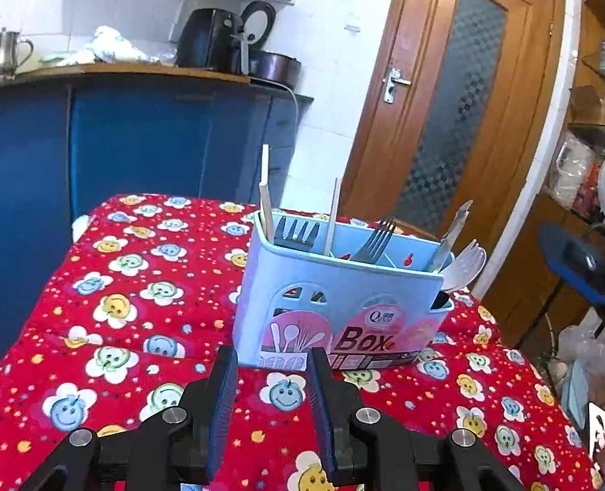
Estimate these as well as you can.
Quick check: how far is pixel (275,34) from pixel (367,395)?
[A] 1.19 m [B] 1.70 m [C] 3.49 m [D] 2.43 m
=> B
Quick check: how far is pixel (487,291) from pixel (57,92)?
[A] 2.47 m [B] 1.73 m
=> B
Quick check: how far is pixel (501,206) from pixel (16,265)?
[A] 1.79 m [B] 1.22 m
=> A
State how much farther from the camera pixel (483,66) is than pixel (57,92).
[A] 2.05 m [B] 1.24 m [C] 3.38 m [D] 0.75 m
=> D
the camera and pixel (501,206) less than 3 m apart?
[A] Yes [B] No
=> A
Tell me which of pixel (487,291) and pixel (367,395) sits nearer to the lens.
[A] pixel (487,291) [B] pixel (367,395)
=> B
